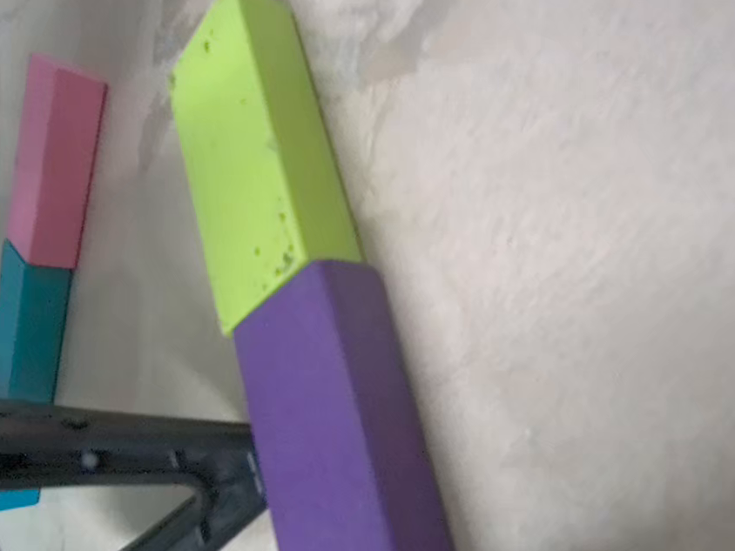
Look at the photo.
### If you measured from the camera, would the lime green block at (272, 208) or the teal block at (33, 288) be closer?
The lime green block

### How far off is the lime green block at (272, 208) from the teal block at (33, 288)? In metres, please.
0.145 metres

### Let me know the depth of the small pink block at (63, 92). In metres, please.
0.183 metres

### open gripper how much for the small pink block at (63, 92)? In metres, please.
0.026 metres

